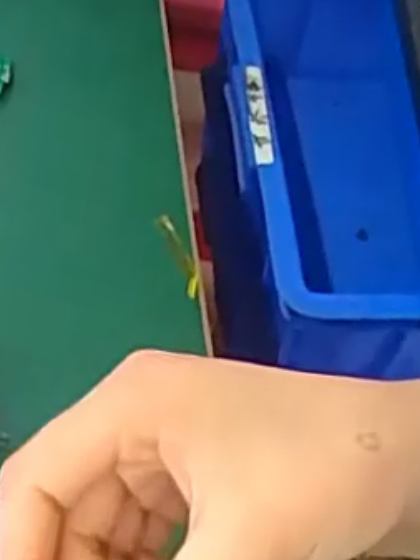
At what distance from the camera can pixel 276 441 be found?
247 mm

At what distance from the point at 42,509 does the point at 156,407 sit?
1.53 inches

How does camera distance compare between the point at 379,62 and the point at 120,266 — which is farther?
the point at 379,62

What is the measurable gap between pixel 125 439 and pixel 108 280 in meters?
0.198

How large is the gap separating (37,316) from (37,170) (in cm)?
9.2

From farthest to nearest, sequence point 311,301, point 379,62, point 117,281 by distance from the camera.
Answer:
point 379,62, point 311,301, point 117,281

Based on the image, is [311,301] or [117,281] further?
[311,301]

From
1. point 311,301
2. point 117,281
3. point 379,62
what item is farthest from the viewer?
point 379,62

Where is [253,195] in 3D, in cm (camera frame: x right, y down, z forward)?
(3.0, -6.1, 68.6)

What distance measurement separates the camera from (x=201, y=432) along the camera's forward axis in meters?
0.244

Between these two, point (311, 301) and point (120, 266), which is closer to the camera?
point (120, 266)

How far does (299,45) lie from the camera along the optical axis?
0.903m

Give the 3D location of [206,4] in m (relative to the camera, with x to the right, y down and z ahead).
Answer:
(-0.004, -0.291, 1.003)

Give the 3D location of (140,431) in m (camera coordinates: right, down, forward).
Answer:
(-0.018, 0.039, 0.244)

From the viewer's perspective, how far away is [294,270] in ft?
1.953

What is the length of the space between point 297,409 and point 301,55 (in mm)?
710

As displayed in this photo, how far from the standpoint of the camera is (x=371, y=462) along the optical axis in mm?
252

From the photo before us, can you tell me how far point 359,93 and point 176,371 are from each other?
0.741 metres

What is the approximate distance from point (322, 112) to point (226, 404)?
0.742 meters

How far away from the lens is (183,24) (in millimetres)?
1006

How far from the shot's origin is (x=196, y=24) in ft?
3.302

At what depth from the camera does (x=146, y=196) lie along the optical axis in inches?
18.65

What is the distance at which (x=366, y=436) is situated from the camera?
0.253 meters
